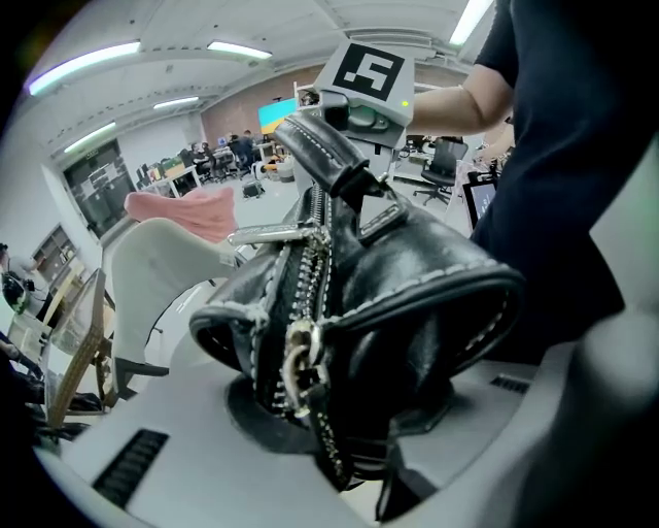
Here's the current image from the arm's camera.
How far away from the viewer does the spot at pixel x=421, y=187 sit?
1) 4.40 m
2) 1.42 m
3) 2.50 m

3

Estimate the distance from the camera to the spot at pixel x=232, y=147.
1) 2.97 m
2) 6.60 m
3) 9.84 m
4) 4.43 m

1

Could you tell me how far apart the spot at pixel x=241, y=139 and the spot at pixel x=234, y=220 really are?
1) 6.56 m
2) 0.87 m
3) 3.35 m
4) 1.71 m

3

